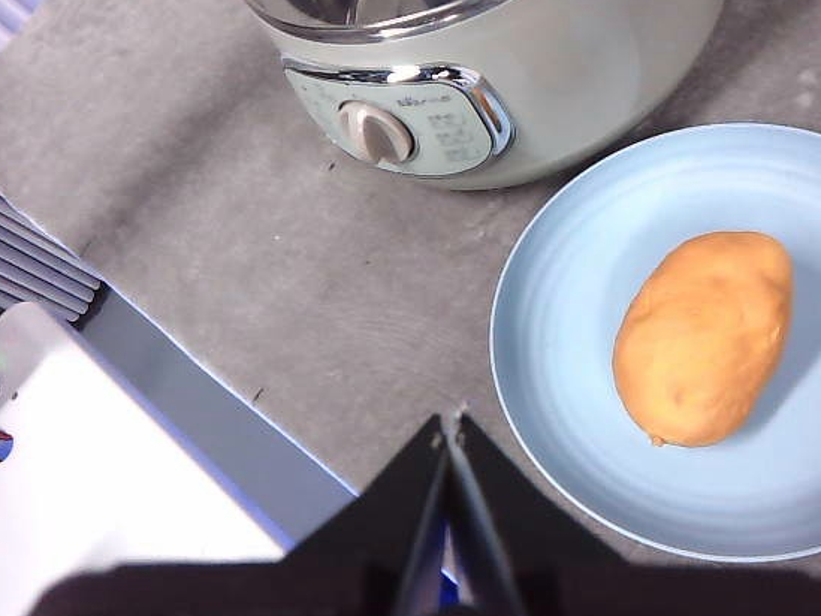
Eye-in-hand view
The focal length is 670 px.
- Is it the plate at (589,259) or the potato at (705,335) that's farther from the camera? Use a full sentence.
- Of the plate at (589,259) and the potato at (705,335), the more remote from the camera is the plate.
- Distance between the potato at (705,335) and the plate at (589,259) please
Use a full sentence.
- The potato at (705,335) and the plate at (589,259) are 0.101 meters apart.
